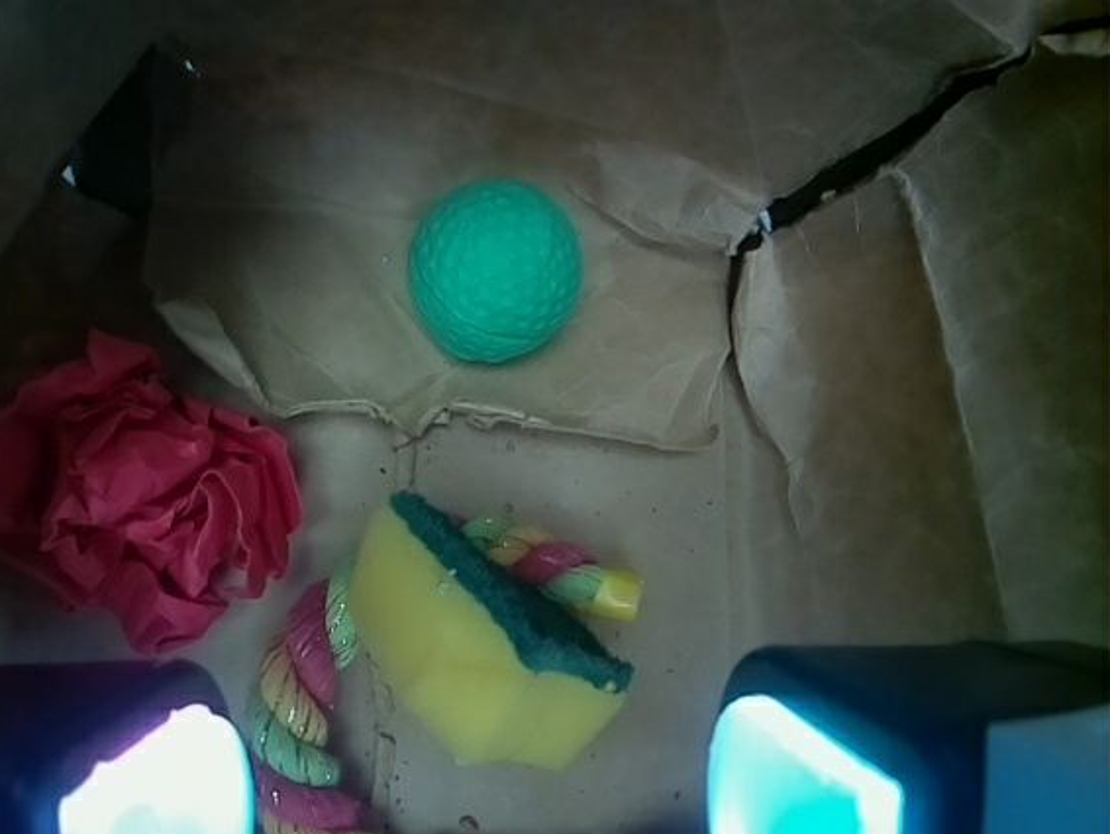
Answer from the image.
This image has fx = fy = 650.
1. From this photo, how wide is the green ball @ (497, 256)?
1.5 inches.
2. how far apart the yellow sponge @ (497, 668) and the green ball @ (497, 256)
3.3 inches.
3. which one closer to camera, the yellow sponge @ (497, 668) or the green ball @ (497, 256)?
The yellow sponge.
